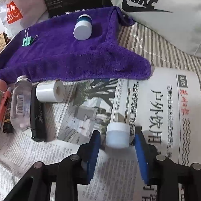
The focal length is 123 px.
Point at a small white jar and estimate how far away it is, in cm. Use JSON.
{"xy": [117, 135], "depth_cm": 10.4}
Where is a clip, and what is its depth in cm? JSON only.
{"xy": [27, 41], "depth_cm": 24.2}
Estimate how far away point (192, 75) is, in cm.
15.0
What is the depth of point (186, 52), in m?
0.192
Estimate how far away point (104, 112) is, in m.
0.144
